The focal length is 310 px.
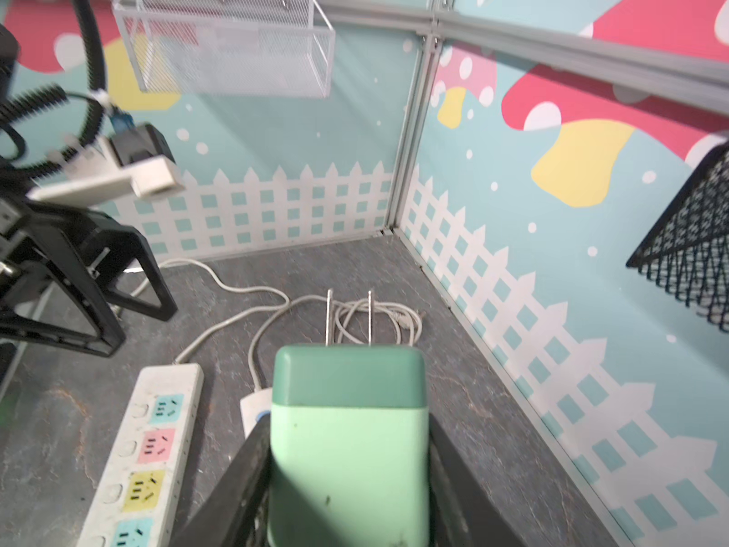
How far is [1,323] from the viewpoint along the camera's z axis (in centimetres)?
16.5

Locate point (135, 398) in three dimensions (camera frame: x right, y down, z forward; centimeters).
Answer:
(-30.0, 15.3, 39.0)

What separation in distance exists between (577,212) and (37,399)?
2.505ft

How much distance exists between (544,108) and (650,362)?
1.069ft

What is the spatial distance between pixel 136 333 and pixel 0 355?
172 mm

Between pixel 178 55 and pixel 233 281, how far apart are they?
36.0 centimetres

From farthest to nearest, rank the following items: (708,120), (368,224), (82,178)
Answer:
(368,224) > (708,120) > (82,178)

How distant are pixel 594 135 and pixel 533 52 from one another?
13.0 centimetres

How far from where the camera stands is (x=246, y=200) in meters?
0.662

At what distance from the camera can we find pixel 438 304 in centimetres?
63.1

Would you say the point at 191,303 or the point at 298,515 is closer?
the point at 298,515

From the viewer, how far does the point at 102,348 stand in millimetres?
187

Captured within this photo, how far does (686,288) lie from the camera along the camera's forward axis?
194 millimetres

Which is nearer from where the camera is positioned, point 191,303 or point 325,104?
point 191,303

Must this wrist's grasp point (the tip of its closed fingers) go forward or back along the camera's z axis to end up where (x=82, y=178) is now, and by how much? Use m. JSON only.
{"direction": "forward", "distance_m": 0.112}

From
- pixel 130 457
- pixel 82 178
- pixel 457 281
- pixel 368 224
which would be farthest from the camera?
pixel 368 224

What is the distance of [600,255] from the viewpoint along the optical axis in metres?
0.401

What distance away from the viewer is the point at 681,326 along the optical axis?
0.341 m

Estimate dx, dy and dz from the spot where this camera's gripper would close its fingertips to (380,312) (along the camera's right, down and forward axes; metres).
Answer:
(0.035, 0.021, 0.496)

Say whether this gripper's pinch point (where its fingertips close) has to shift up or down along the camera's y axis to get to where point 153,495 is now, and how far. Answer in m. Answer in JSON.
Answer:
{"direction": "down", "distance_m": 0.177}

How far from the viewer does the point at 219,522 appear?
0.201ft

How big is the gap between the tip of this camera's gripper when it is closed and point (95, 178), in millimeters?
245

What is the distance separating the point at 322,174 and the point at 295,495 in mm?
676

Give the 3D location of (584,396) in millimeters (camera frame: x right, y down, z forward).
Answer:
(304, 158, 447)

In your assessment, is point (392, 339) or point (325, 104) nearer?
point (392, 339)

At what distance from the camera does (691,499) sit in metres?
0.358

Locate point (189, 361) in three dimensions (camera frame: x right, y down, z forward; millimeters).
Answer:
(-275, 128, 469)
